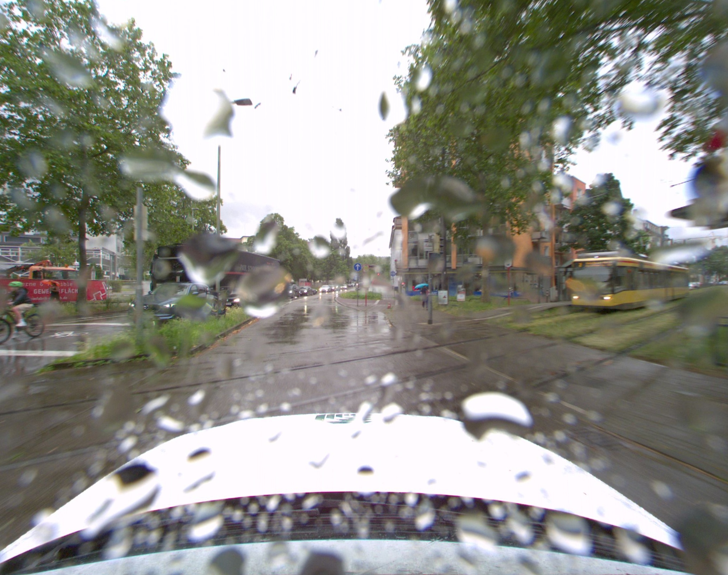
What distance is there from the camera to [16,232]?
17514 millimetres

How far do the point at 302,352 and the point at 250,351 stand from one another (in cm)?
127

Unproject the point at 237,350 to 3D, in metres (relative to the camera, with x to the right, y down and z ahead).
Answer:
(-3.07, 1.49, 8.00)

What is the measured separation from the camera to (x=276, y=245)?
47084 mm

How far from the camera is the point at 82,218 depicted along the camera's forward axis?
17.0 meters

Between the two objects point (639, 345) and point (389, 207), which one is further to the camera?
point (389, 207)

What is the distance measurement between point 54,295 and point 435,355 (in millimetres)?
22751

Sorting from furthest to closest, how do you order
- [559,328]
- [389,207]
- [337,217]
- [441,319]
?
[337,217], [441,319], [389,207], [559,328]

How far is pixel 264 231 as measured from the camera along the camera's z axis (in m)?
67.8

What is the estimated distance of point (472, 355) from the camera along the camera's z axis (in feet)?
25.2

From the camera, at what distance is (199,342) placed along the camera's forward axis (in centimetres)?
804

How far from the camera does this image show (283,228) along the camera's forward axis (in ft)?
211

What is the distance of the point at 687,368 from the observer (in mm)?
6673

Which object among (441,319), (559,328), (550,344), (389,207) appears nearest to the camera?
(550,344)

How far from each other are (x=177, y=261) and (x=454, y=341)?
1754 cm

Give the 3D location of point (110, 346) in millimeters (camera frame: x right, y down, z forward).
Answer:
(-5463, 1251, 6915)

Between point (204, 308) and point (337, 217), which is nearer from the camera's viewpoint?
point (204, 308)

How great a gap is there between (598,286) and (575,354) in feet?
43.9

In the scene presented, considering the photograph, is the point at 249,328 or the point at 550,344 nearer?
the point at 550,344

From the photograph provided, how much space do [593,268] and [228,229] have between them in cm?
3307

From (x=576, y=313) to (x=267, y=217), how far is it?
58.6 m

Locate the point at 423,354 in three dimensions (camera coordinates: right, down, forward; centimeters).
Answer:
(128, 147, 772)

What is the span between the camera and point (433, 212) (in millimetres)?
26393
